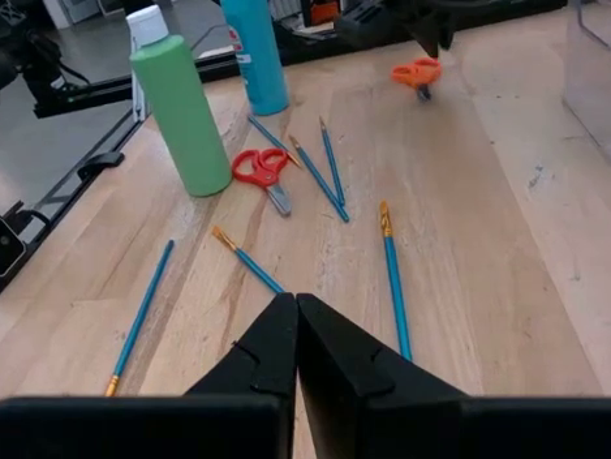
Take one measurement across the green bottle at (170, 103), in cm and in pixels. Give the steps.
Actual span ≈ 4.6 cm
Endpoints: (153, 112), (202, 90)
Span in pixels = √((202 − 153)² + (112 − 90)²) = 54 px
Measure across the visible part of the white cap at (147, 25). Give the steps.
Actual span ≈ 2.7 cm
Endpoints: (132, 32), (163, 19)
Span in pixels = √((163 − 132)² + (32 − 19)²) = 34 px
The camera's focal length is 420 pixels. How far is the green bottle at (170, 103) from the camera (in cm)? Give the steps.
Distance from the camera = focal length × actual span / span in pixels = 420 × 4.6 / 54 = 35.8 cm
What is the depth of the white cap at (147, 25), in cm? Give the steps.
Distance from the camera = focal length × actual span / span in pixels = 420 × 2.7 / 34 = 33.4 cm
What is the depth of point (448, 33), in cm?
42.4
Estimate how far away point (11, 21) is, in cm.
67.4
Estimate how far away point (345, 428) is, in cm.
6.5
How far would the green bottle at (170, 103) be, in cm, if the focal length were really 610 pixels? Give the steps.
Distance from the camera = focal length × actual span / span in pixels = 610 × 4.6 / 54 = 52.0 cm
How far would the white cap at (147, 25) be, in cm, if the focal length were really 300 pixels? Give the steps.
Distance from the camera = focal length × actual span / span in pixels = 300 × 2.7 / 34 = 23.8 cm
